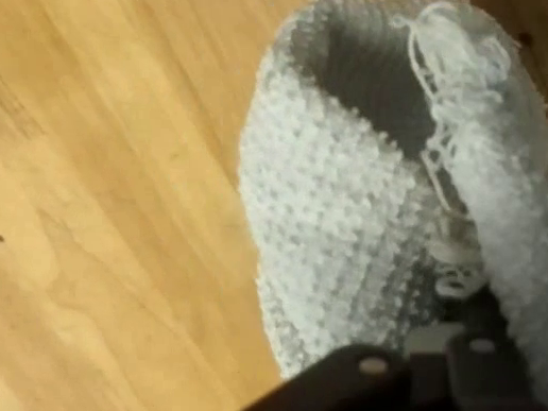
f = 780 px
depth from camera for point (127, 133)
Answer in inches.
I'd estimate 15.3 inches.
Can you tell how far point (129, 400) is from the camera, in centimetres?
Close to 49.4 centimetres.
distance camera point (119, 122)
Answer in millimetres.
Roughly 387 millimetres from the viewpoint.
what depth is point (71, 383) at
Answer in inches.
19.9 inches or so.
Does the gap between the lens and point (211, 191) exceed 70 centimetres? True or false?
false
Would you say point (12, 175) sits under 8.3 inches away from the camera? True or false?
false
